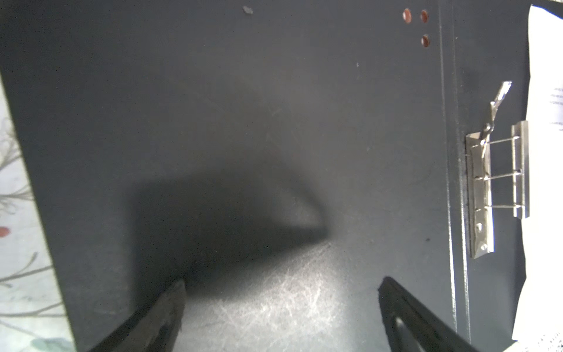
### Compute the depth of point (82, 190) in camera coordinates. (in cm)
8.9 centimetres

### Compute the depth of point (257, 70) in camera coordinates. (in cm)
11.0 centimetres

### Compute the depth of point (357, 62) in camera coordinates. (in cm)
12.9 centimetres

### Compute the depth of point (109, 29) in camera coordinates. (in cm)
8.9 centimetres

